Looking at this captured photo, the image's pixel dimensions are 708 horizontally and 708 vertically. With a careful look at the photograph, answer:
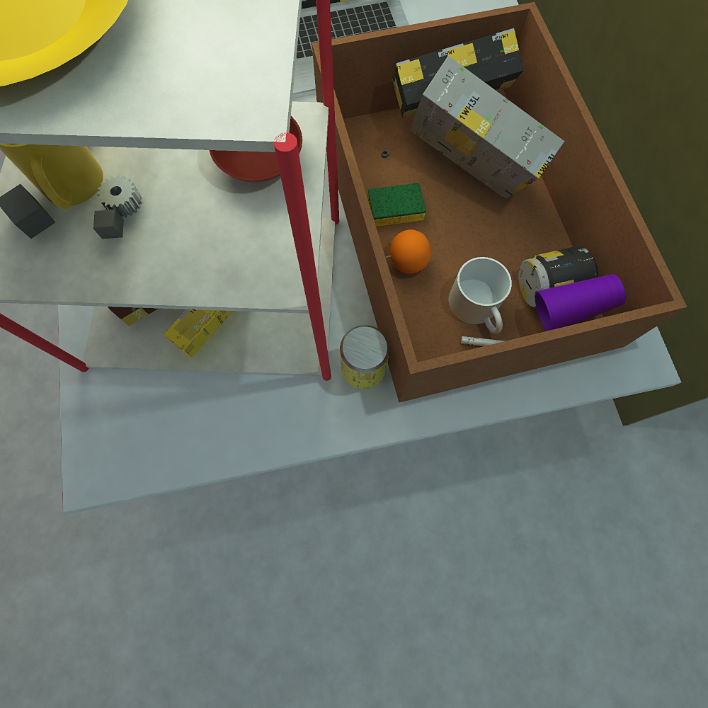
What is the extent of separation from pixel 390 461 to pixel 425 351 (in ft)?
2.12

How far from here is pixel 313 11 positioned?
1.08 meters

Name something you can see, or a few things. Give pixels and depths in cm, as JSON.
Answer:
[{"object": "cup", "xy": [578, 301], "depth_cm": 74.6}, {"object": "jar", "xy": [555, 270], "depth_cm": 79.6}]

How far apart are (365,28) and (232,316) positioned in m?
0.70

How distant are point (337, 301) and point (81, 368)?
17.27 inches

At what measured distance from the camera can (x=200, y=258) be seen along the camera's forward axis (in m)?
0.59

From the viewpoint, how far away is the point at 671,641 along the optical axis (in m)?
1.27

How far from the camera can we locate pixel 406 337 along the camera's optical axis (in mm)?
676

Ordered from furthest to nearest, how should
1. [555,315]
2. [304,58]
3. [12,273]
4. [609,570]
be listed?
[609,570] > [304,58] > [555,315] > [12,273]

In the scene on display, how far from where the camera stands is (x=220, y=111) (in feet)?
1.06

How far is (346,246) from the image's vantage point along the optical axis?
91.3 cm

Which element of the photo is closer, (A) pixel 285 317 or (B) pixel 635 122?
(A) pixel 285 317

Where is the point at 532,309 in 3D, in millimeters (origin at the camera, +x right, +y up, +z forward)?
(311, 77, 871)

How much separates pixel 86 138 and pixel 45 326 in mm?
1449

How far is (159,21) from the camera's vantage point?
348 mm

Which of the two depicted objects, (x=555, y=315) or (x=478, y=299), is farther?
(x=478, y=299)

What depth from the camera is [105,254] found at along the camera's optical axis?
0.59 m

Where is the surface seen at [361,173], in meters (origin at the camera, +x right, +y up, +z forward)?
(0.014, 0.347, 0.960)
